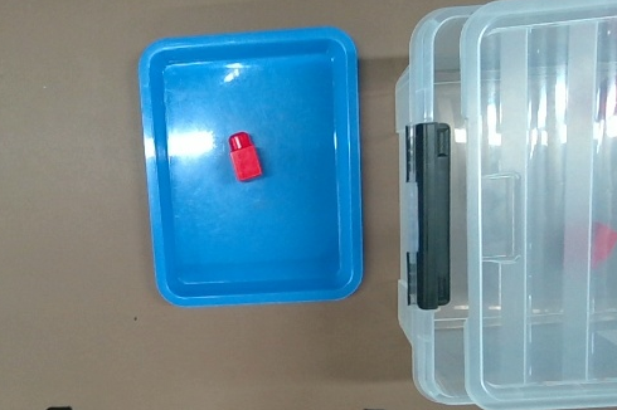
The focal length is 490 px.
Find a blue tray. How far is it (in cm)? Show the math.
Position in the image: (170, 276)
Opposite edges: (246, 34), (265, 302)
Size in the image = sqrt((265 - 246)^2 + (302 - 34)^2) = 269 px
Physical size ≈ 33.0 cm
Depth = focal length * physical size / size in the image = 490 * 33.0 / 269 = 60.1 cm
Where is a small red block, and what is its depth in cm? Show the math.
Position in the image: (244, 159)
Opposite edges: (236, 134), (251, 179)
Size in the image = sqrt((251 - 236)^2 + (179 - 134)^2) = 47 px
Physical size ≈ 5.9 cm
Depth = focal length * physical size / size in the image = 490 * 5.9 / 47 = 61.5 cm
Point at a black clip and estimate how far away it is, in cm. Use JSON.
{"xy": [430, 214], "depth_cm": 46.4}
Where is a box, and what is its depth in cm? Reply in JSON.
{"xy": [435, 374], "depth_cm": 50.8}
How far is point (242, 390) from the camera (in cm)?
67.6
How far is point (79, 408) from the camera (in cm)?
68.7
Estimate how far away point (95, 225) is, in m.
0.647
